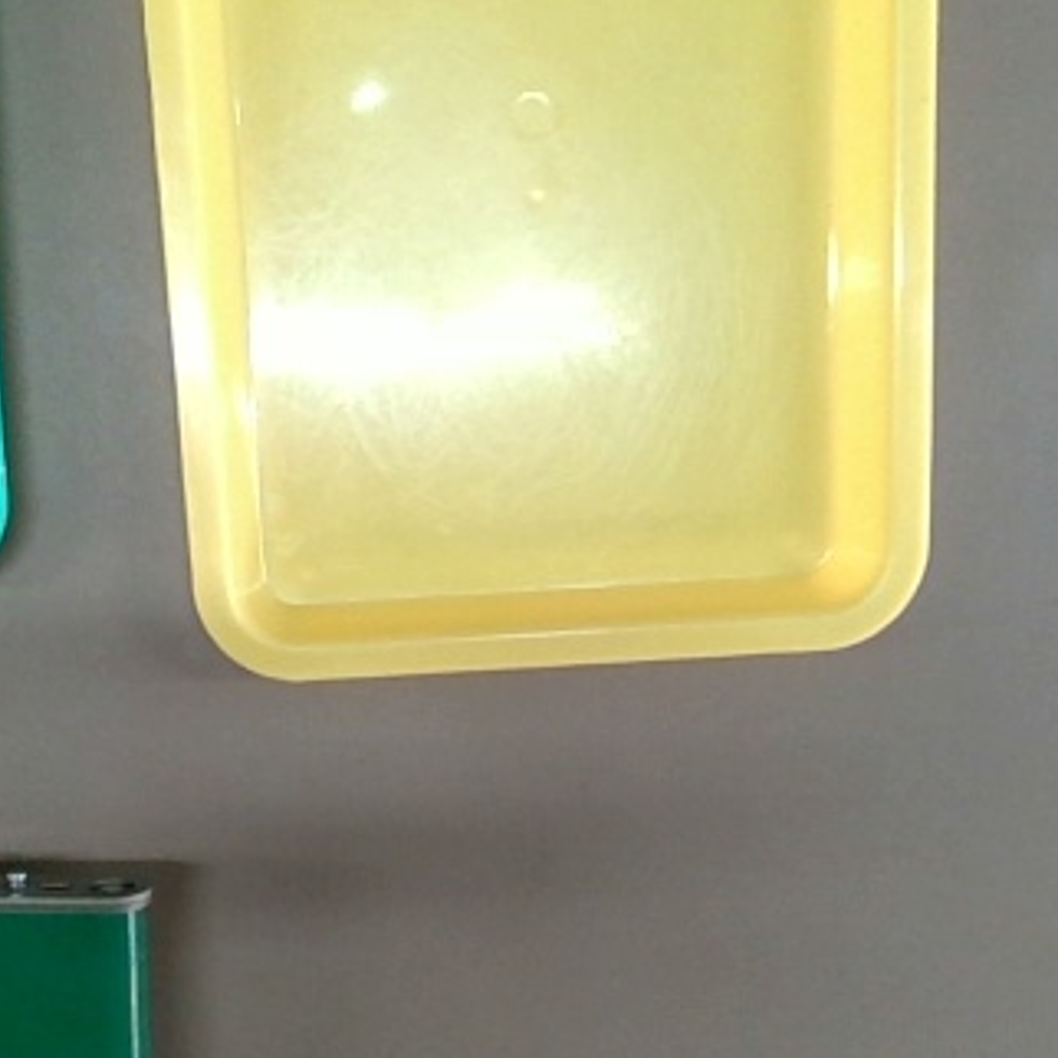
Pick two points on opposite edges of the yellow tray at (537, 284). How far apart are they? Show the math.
True size ≈ 26.6 cm
Edge pixels: (169, 285), (931, 285)
Apparent size = 931 − 169 = 762 px
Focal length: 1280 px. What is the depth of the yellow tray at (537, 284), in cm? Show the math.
Depth = focal length × true size ÷ apparent size = 1280 × 26.6 ÷ 762 = 44.7 cm
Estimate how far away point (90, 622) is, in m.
0.487
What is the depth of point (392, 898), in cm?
50.5
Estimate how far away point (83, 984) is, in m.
0.444
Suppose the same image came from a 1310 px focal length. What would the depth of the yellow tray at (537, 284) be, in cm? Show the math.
Depth = focal length × true size ÷ apparent size = 1310 × 26.6 ÷ 762 = 45.7 cm
